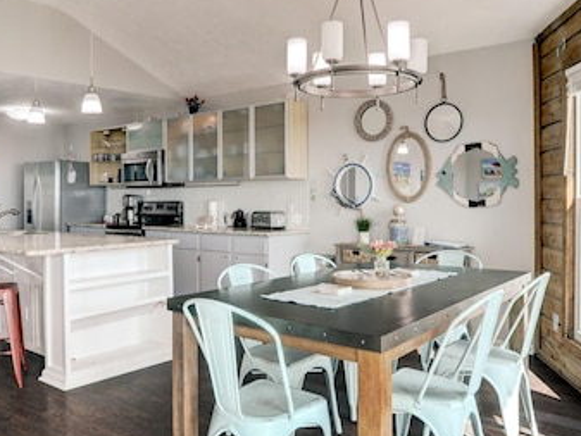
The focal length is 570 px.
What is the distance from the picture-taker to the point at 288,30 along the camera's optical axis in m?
4.82

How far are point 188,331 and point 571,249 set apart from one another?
105 inches

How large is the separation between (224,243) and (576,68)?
3387 mm

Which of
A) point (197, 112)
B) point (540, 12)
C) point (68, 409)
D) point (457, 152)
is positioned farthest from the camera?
point (197, 112)

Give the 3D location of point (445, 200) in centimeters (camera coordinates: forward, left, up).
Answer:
(483, -128, 15)

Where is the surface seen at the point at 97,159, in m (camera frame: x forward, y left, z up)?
(7.44, 2.57, 0.78)

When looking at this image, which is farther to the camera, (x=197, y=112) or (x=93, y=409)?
(x=197, y=112)

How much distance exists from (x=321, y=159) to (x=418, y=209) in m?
1.10

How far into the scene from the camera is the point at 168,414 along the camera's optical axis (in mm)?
3210

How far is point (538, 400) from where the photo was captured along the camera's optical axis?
3.53 m

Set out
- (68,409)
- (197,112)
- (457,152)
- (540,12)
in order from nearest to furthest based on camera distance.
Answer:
(68,409)
(540,12)
(457,152)
(197,112)

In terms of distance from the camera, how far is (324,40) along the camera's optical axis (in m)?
2.54

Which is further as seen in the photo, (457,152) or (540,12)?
(457,152)

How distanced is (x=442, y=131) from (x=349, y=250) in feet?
4.17

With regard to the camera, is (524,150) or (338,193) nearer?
(524,150)

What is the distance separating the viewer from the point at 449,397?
2.28 m

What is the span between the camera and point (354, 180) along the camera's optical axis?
536cm

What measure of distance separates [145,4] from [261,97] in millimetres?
1575

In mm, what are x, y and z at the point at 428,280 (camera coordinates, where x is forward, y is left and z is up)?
(3165, -737, -330)

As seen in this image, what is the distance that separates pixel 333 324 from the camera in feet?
6.76

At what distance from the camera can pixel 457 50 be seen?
4.69 m

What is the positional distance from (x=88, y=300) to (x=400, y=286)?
2.26 meters

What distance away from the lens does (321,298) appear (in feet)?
8.36
